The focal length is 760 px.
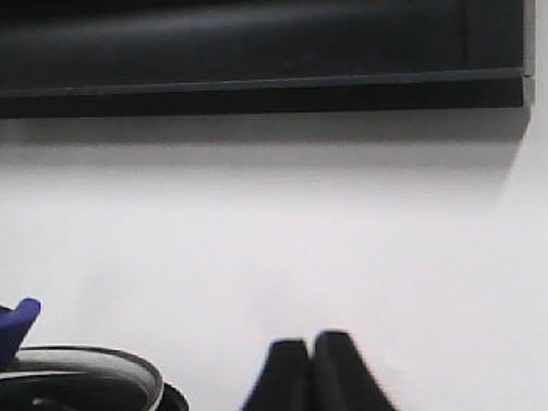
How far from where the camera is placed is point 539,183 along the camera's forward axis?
0.54m

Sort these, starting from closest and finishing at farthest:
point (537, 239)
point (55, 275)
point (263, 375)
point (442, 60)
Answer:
point (263, 375) → point (442, 60) → point (537, 239) → point (55, 275)

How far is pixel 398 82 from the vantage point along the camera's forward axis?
0.50 m

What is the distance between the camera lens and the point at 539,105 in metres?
0.53

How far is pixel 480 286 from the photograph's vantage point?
566mm

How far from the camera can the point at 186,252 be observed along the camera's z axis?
679 millimetres

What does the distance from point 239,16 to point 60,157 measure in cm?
24.6

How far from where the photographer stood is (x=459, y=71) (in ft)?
1.58

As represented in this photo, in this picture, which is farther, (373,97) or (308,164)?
(308,164)

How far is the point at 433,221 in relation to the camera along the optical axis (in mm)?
576

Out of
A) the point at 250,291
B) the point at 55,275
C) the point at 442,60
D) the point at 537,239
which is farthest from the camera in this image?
the point at 55,275

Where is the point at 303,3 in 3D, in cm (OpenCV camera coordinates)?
(2.2, -14.8, 55.8)

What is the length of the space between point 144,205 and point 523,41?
36.7 centimetres

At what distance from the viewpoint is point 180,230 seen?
0.68m

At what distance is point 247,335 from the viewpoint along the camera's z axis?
0.66m

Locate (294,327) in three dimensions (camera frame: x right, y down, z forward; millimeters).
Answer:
(17, 102, 641)

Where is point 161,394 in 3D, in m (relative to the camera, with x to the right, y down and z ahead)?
(-0.058, 0.099, 0.408)

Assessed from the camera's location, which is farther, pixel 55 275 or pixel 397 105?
pixel 55 275

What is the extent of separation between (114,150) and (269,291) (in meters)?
0.19

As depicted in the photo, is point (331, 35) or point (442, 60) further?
point (331, 35)

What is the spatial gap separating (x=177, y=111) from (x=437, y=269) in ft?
0.77

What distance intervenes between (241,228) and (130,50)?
172mm

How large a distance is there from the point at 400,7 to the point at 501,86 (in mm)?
97
